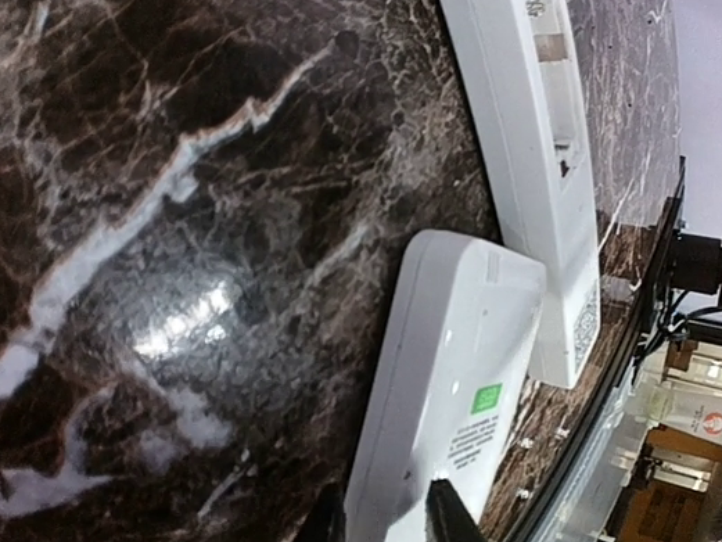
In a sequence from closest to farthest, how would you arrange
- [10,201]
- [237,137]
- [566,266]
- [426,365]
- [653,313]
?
[10,201] < [237,137] < [426,365] < [566,266] < [653,313]

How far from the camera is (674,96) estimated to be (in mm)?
423

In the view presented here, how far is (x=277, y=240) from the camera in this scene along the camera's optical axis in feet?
0.263

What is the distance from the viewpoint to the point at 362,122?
0.294 ft

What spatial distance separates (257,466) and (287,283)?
3.6 centimetres

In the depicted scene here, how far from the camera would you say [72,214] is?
5.4 centimetres

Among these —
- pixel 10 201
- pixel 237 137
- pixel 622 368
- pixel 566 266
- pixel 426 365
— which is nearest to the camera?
pixel 10 201

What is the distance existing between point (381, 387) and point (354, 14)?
0.251ft

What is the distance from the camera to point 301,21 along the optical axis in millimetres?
74

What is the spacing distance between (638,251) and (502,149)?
11.27 inches

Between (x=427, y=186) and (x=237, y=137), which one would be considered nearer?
(x=237, y=137)

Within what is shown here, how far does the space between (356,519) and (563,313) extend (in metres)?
0.088

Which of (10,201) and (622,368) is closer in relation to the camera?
(10,201)

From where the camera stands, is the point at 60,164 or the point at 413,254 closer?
the point at 60,164

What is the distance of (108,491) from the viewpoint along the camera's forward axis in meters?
0.063

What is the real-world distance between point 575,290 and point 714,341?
707 mm

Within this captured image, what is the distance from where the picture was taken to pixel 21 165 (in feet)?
0.156

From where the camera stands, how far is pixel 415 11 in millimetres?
94

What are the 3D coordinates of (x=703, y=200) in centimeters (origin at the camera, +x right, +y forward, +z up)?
(50.8, 57.4, 10.0)

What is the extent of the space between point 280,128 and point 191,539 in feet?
0.251

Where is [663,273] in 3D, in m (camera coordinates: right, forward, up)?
(0.304, 0.413, -0.006)

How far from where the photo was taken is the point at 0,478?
0.050 m

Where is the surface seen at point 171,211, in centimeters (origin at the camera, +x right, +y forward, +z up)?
(-2.8, 6.5, 0.8)
